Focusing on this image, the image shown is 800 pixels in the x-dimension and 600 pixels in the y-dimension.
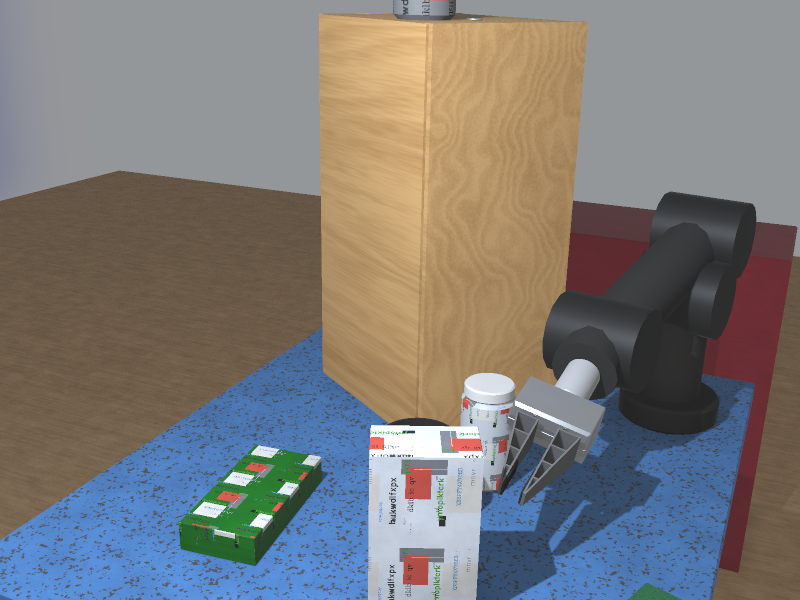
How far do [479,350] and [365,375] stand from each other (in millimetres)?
181

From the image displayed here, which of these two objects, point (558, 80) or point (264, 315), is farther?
point (264, 315)

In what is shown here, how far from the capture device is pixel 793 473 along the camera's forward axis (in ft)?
9.046

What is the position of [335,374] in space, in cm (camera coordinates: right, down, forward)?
(-9.7, 11.2, 134.9)

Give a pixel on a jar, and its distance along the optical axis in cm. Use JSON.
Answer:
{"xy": [490, 417], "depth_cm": 102.8}

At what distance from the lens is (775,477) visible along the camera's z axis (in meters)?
2.733

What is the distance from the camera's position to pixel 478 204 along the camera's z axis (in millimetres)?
1105

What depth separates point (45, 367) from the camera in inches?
133.66

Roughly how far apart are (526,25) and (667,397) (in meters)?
0.531

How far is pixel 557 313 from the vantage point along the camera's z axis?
1081 mm

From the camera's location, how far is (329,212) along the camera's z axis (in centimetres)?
127.8

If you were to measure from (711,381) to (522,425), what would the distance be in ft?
1.792

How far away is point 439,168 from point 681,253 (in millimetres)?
341

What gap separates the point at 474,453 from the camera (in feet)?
2.635

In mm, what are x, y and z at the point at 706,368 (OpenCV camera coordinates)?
(736, 164, 2157)

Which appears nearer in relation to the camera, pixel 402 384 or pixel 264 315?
pixel 402 384

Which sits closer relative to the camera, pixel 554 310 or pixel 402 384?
pixel 554 310

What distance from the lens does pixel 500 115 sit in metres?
1.082
